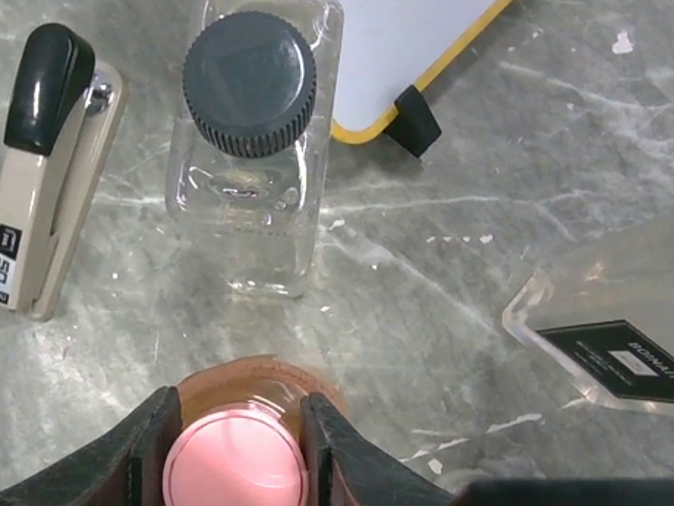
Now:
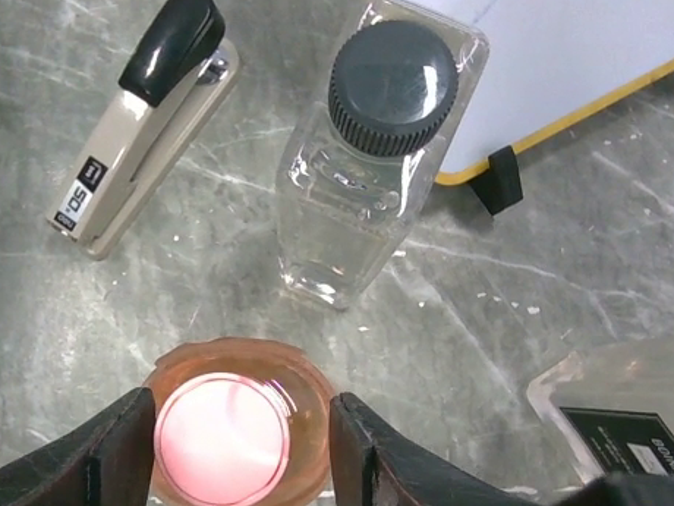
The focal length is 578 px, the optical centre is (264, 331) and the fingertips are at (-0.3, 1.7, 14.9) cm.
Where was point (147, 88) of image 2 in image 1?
[35, 139]
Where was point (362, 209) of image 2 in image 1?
[262, 214]
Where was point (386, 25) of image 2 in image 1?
[223, 23]
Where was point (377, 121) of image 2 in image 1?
[242, 126]
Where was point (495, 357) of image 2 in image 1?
[463, 296]
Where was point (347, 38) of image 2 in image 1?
[189, 48]
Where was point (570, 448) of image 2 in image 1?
[560, 365]
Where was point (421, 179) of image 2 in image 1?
[313, 164]
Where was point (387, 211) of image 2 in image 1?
[288, 209]
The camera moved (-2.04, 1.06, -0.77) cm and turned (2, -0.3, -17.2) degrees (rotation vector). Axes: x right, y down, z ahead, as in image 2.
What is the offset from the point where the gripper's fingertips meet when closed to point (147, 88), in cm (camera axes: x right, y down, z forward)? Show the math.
In image 1: (35, 139)
Lens distortion: small
Without the rotation = (35, 139) rotated by (-2, 0.3, 17.2) degrees = (104, 104)
Disparity in x = 104 - 147 = -43 px
Pixels from centre = 104 - 264 = -160 px
Depth = (focal length * move right - pixels from centre * move ahead) / disparity = (578 * (-2.04) - (-160) * (-0.77)) / (-43) = (-1179.12 - 123.2) / (-43) = -1302.32 / (-43) = 30.3 cm
Right of the camera = (x - centre x) * depth / focal length = (147 - 264) * 30.3 / 578 = -6.1 cm
Down from the camera = (y - centre y) * depth / focal length = (88 - 331) * 30.3 / 578 = -12.7 cm
Offset = (right, down, depth) - fingertips = (-6.1, -12.7, 30.3) - (-0.3, 1.7, 14.9) = (-5.8, -14.4, 15.4) cm
If I closed now, would that point be between the fingertips? no
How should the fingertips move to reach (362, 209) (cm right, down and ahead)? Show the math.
In image 1: (262, 214)
Lens distortion: small
Without the rotation = (262, 214) rotated by (-2, 0.3, 17.2) degrees = (296, 240)
Disparity in x = 296 - 362 = -66 px
Pixels from centre = 296 - 264 = 32 px
Depth = (focal length * move right - pixels from centre * move ahead) / disparity = (578 * (-2.04) - 32 * (-0.77)) / (-66) = (-1179.12 - (-24.64)) / (-66) = -1154.48 / (-66) = 17.5 cm
Right of the camera = (x - centre x) * depth / focal length = (362 - 264) * 17.5 / 578 = 3.0 cm
Down from the camera = (y - centre y) * depth / focal length = (209 - 331) * 17.5 / 578 = -3.7 cm
Offset = (right, down, depth) - fingertips = (3.0, -3.7, 17.5) - (-0.3, 1.7, 14.9) = (3.3, -5.4, 2.6) cm
If I closed now, would that point be between the fingertips? no
